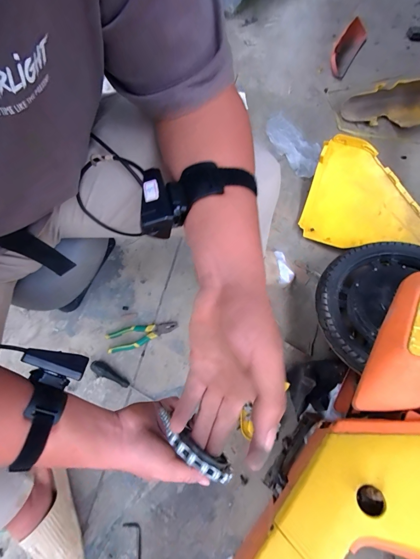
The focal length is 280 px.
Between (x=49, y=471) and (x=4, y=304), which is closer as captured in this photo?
(x=4, y=304)

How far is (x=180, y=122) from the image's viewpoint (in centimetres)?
27.6

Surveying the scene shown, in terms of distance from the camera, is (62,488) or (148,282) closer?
(62,488)

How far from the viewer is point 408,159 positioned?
40.32 inches

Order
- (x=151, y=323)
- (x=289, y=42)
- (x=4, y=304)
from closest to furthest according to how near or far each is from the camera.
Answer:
(x=4, y=304)
(x=151, y=323)
(x=289, y=42)

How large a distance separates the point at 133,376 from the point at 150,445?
42.6cm

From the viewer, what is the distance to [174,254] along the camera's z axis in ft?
2.79

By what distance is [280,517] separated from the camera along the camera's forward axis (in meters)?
0.46

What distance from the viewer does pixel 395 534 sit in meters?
0.41

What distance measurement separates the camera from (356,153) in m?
0.87

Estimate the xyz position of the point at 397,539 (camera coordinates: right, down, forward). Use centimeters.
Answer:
(27.4, 38.0, 40.7)

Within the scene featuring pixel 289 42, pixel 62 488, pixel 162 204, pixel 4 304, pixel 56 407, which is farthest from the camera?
pixel 289 42

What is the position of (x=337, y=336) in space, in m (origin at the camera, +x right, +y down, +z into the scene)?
(0.296, 0.133, 0.651)

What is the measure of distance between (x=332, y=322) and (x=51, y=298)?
2.055ft

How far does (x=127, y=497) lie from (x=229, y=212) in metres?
0.73

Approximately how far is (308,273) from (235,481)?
600 millimetres

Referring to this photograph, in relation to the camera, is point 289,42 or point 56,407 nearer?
point 56,407

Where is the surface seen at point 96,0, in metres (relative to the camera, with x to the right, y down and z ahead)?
(-0.079, -0.195, 0.196)

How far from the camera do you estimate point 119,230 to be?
1.399 ft

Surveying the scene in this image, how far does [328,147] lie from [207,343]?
880 mm

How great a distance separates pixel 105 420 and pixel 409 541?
18.40 inches

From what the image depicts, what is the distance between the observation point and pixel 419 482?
0.43 metres

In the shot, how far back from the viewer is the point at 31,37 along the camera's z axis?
183 mm
